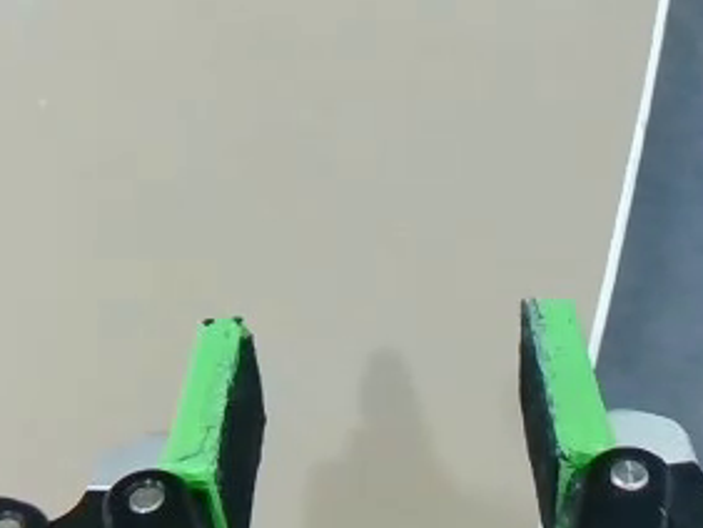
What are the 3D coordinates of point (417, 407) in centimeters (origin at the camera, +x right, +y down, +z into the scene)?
(1.8, 3.9, 24.1)

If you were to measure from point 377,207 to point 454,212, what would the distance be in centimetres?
2.1

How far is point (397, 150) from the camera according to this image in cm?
25.2

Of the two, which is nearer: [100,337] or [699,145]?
[100,337]

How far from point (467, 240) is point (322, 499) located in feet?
0.27

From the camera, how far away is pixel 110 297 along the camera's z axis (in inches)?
10.17

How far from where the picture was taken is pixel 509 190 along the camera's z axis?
0.806 ft

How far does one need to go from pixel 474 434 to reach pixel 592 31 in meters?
0.12

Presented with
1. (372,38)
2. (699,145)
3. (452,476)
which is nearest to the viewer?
(452,476)

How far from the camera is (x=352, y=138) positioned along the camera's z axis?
254 mm

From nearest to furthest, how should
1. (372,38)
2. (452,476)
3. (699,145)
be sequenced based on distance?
(452,476) → (372,38) → (699,145)

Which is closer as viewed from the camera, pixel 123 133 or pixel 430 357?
pixel 430 357

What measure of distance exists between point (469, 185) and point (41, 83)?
0.14m

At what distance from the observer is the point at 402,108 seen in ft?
0.83

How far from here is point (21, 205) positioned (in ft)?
0.88

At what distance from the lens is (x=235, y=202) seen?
25.7 centimetres

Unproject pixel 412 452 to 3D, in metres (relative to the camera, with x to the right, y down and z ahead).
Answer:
(0.016, 0.051, 0.239)

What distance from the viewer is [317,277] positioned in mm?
250

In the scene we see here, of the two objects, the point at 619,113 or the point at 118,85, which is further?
the point at 118,85

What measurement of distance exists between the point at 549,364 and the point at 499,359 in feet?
0.35

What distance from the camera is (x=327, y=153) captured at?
255 mm

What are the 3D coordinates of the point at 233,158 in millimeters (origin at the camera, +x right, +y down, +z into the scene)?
(-34, -30, 259)

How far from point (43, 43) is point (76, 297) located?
8.4cm
